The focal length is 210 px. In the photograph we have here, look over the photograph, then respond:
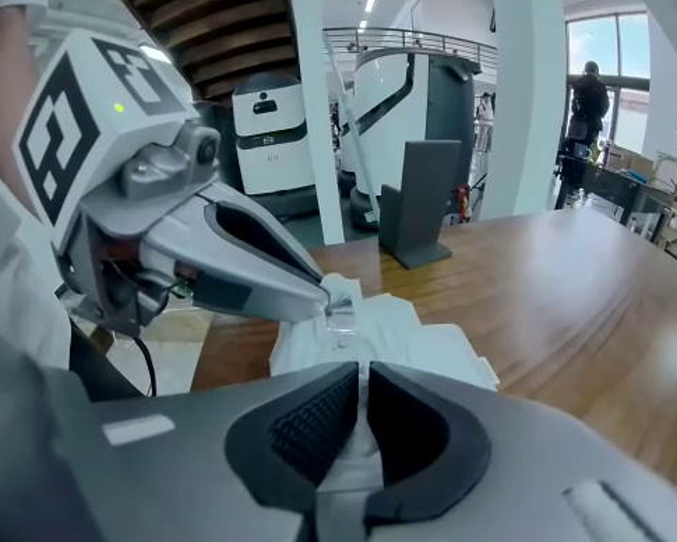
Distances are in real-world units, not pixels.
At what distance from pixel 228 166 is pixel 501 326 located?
2.092 m

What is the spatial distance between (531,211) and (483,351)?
99.4 cm

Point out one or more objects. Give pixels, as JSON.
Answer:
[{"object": "wet wipe", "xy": [383, 333]}]

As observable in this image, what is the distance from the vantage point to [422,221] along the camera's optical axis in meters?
0.270

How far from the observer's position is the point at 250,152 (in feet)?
4.341

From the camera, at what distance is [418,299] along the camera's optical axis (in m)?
0.231

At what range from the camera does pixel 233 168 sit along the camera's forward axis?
1.654 meters

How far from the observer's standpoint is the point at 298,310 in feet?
0.372

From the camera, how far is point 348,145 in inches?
66.49

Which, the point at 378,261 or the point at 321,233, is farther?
the point at 321,233

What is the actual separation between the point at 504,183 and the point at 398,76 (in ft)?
2.412

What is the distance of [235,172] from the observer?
1.663m

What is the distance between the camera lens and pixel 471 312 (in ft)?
0.663

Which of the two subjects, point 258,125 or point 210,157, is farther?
point 258,125

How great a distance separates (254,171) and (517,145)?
157.5cm

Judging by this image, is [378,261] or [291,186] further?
[291,186]

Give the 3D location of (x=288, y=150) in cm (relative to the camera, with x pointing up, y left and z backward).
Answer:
(83.8, 36.8, -133.9)

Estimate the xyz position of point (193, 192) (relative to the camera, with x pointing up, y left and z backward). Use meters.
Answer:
(0.043, 0.083, -0.104)
